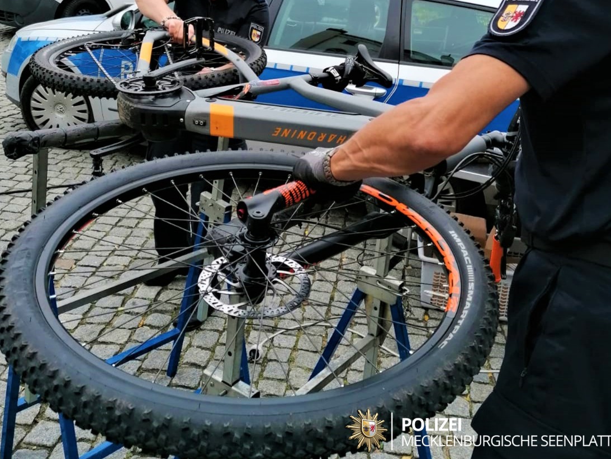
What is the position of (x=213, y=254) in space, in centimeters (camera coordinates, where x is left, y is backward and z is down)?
(37, -244, 10)

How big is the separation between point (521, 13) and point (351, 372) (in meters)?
2.35

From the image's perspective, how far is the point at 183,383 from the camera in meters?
3.05

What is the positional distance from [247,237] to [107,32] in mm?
2263

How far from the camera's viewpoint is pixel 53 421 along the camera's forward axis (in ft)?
9.08

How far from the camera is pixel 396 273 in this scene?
422cm

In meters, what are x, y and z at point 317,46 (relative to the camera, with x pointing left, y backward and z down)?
(-0.09, -4.51, -1.38)

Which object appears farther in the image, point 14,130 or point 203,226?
point 14,130

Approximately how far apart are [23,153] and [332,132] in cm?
125

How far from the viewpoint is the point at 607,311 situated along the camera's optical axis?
1.43 metres

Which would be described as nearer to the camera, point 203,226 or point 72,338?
point 72,338

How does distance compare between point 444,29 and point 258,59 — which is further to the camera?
point 444,29

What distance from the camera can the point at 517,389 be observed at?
162cm

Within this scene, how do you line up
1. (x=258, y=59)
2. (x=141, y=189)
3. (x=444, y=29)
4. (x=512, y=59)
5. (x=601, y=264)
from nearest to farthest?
(x=512, y=59), (x=601, y=264), (x=141, y=189), (x=258, y=59), (x=444, y=29)

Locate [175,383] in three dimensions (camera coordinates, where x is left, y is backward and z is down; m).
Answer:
(0.65, -3.04, 0.78)

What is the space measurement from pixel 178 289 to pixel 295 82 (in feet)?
5.62

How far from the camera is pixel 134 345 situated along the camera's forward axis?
331cm

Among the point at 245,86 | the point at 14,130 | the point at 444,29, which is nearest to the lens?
the point at 245,86

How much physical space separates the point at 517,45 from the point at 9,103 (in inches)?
274

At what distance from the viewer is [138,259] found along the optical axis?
3865 mm

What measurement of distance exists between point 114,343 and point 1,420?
690mm

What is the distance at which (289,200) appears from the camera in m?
1.63

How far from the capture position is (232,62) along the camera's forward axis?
9.39 feet
